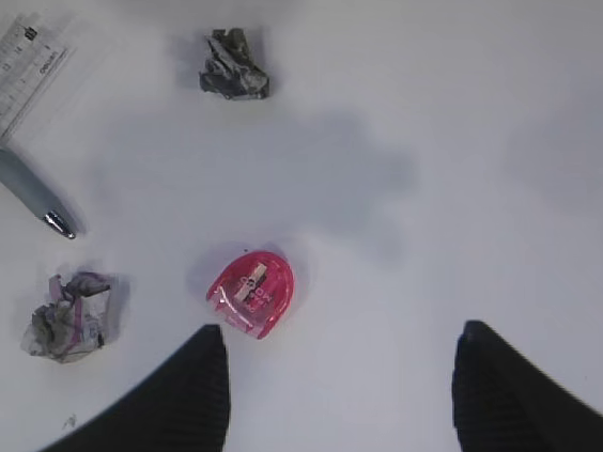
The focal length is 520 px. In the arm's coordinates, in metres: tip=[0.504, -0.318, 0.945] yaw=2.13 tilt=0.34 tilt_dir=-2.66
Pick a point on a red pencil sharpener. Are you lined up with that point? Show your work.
Red pencil sharpener: pixel (250, 295)
Where the gripper would land: (325, 251)
Error right in the image ~ -0.037 m
Error up in the image ~ -0.019 m
Image right, in the arm's axes = (cos(yaw), sin(yaw)) = (cos(2.13), sin(2.13)) = (-0.531, 0.848)
Image up, in the arm's axes = (-sin(yaw), cos(yaw)) = (-0.848, -0.531)
Move = error right * image right + error up * image up = -0.037 * (-0.531, 0.848) + (-0.019) * (-0.848, -0.531) = (0.036, -0.021) m
Target = tip + move = (0.504, -0.318) + (0.036, -0.021) = (0.540, -0.339) m
Distance to move = sqrt(0.036**2 + (-0.021)**2) = 0.042 m
Lined up (within 0.02 m)? 0.042 >= 0.02, so no
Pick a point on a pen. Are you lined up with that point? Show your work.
Pen: pixel (17, 177)
Where the gripper would land: (325, 251)
Error right in the image ~ -0.152 m
Error up in the image ~ 0.038 m
Image right, in the arm's axes = (cos(yaw), sin(yaw)) = (cos(2.13), sin(2.13)) = (-0.531, 0.848)
Image up, in the arm's axes = (-sin(yaw), cos(yaw)) = (-0.848, -0.531)
Move = error right * image right + error up * image up = -0.152 * (-0.531, 0.848) + 0.038 * (-0.848, -0.531) = (0.048, -0.149) m
Target = tip + move = (0.504, -0.318) + (0.048, -0.149) = (0.552, -0.467) m
Distance to move = sqrt(0.048**2 + (-0.149)**2) = 0.157 m
Lined up (within 0.02 m)? 0.157 >= 0.02, so no
